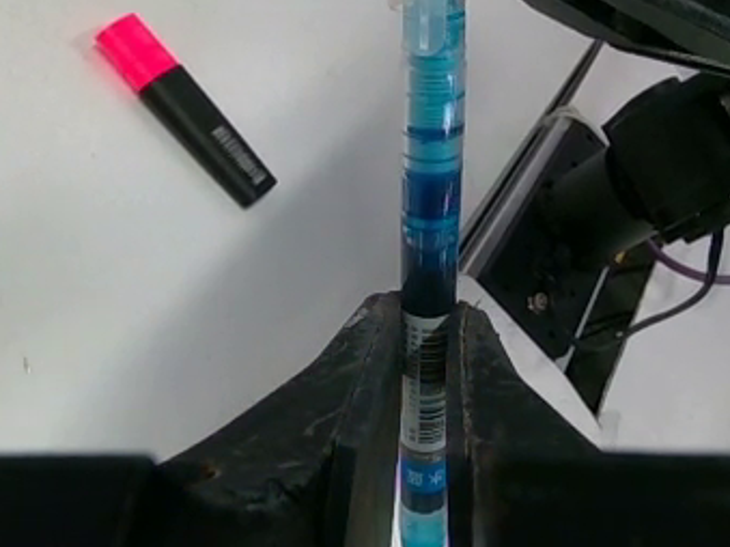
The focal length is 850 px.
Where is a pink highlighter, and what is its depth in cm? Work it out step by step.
Location: (130, 48)
Edges: (111, 26), (262, 197)
Span in the image = sqrt((262 - 111)**2 + (197 - 26)**2) = 228 px
True span ~ 10.4 cm
Distance = focal length * true span / span in the image = 850 * 10.4 / 228 = 38.8 cm
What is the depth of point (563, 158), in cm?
57.8
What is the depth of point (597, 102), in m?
0.668
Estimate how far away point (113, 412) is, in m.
0.325
